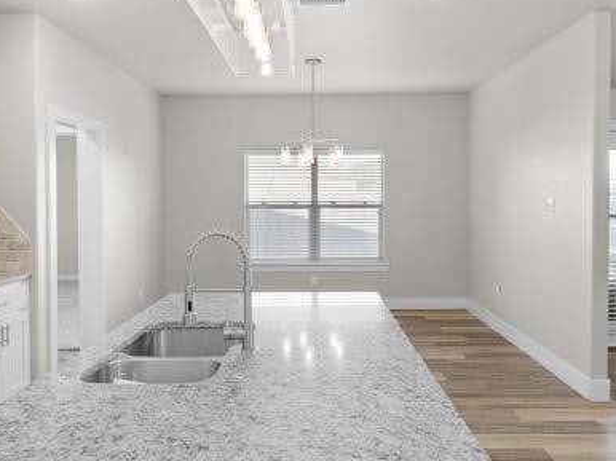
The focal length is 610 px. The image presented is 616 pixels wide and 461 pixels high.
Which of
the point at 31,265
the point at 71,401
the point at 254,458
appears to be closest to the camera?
the point at 254,458

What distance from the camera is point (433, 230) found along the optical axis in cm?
750

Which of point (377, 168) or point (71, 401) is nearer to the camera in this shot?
point (71, 401)

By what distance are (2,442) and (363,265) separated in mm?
6324

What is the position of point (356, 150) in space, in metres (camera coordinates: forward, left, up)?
(7.44, -0.59, 0.98)

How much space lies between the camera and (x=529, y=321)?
5.50m

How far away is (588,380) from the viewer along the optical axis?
14.2 ft

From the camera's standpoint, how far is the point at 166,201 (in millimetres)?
7419

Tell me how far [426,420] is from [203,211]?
624 centimetres

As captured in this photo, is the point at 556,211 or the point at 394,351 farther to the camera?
the point at 556,211

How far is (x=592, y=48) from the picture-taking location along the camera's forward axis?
4.13m

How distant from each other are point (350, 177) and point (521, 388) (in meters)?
3.61

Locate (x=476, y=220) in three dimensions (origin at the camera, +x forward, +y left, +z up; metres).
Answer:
(7.16, -1.96, 0.12)

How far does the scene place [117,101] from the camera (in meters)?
5.66

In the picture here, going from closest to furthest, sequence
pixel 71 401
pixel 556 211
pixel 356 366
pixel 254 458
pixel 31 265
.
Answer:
pixel 254 458 < pixel 71 401 < pixel 356 366 < pixel 31 265 < pixel 556 211

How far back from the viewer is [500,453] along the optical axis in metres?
3.45

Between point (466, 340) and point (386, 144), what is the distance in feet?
8.55

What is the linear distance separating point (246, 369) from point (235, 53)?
1164 millimetres

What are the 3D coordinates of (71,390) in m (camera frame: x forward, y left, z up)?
(1.63, 0.63, -0.42)

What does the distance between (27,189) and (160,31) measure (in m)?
1.50

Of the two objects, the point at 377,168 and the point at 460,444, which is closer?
the point at 460,444

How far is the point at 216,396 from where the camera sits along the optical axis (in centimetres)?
157

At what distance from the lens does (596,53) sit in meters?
4.11
